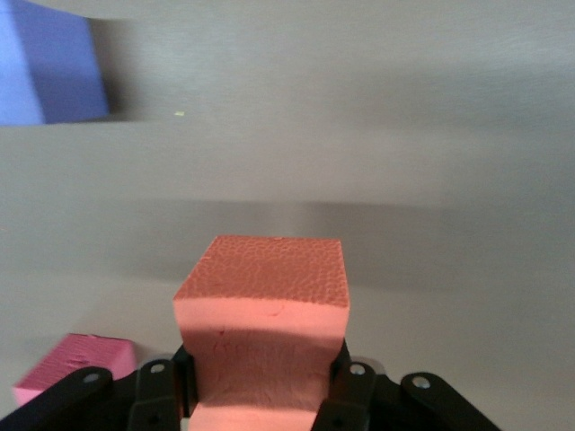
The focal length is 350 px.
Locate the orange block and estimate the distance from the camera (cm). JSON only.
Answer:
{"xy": [262, 296], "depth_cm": 11.9}

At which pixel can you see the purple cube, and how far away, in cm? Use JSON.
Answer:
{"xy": [49, 72], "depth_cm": 18.1}

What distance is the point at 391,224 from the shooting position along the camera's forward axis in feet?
0.787

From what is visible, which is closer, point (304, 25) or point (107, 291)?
point (304, 25)

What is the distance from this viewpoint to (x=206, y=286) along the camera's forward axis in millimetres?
125

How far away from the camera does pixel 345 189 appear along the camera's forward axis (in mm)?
234

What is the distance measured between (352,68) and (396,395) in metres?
0.175

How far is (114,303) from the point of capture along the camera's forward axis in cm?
29.1

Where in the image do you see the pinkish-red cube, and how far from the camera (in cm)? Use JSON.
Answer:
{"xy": [76, 359], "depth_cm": 28.5}

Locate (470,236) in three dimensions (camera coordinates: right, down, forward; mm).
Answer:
(123, 12, 237)

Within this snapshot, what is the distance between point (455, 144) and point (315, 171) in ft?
0.290

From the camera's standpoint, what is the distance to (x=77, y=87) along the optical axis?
0.202 meters

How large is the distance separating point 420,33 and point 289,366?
188mm

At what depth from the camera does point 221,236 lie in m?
0.171

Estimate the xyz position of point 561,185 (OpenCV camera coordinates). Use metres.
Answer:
(0.172, -0.021, 0.218)

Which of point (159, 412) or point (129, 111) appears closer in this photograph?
point (159, 412)

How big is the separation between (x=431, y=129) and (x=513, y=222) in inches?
3.37

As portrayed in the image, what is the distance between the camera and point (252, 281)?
129 mm

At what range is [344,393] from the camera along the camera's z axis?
0.100 meters
